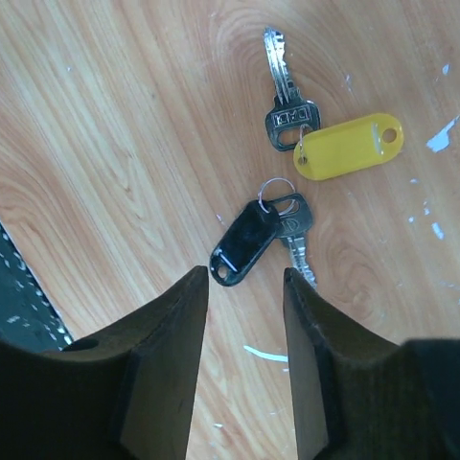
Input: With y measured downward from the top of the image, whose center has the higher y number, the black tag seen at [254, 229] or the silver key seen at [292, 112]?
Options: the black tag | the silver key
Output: the black tag
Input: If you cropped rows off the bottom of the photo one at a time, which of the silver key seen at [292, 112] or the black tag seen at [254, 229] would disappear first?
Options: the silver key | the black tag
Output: the black tag
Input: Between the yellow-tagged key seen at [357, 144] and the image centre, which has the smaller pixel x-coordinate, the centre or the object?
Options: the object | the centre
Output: the centre
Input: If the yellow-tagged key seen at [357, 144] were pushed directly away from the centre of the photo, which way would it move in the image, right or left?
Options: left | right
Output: right
